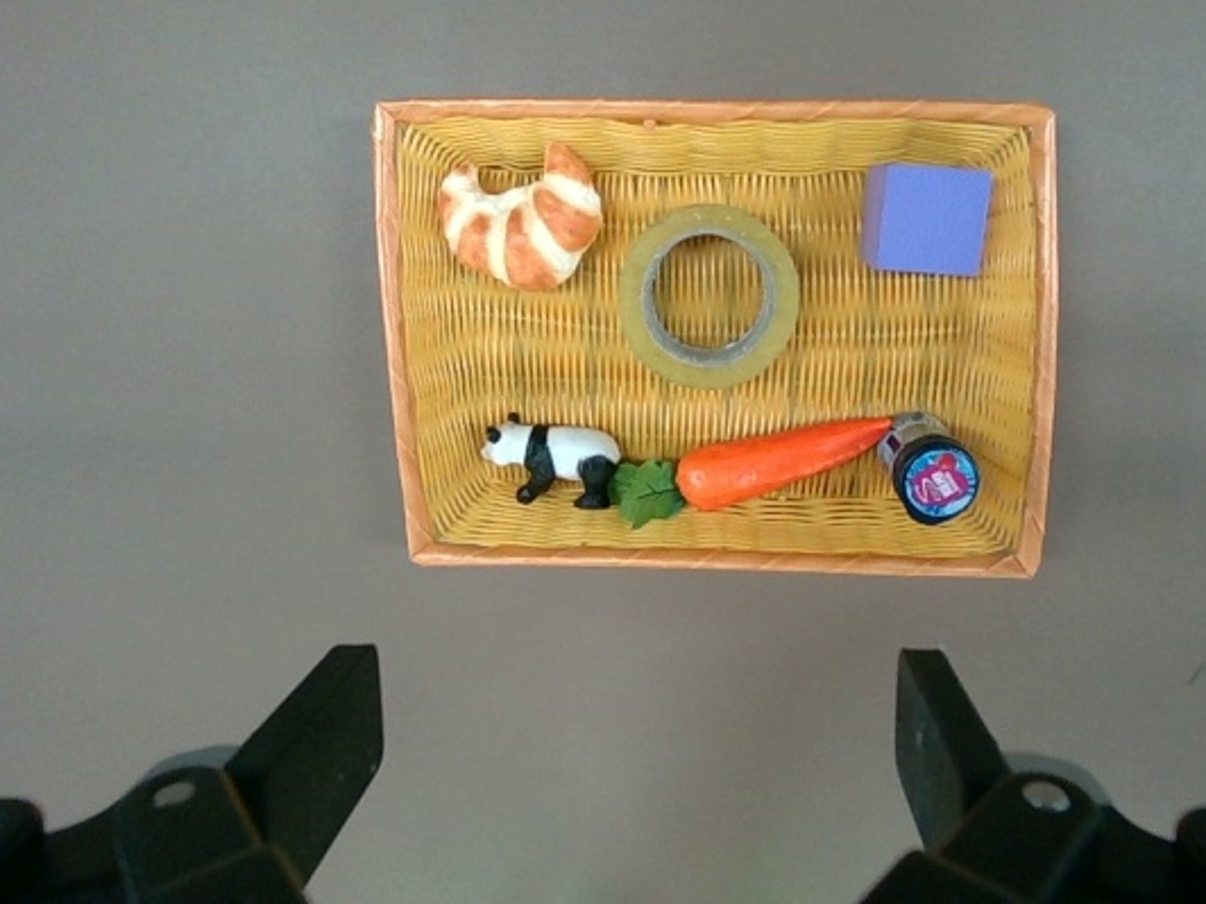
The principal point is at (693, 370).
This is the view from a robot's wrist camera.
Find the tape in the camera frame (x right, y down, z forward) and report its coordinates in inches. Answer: (0.0, -0.1, 21.9)
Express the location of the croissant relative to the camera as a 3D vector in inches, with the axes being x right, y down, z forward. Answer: (-3.9, -3.2, 20.9)
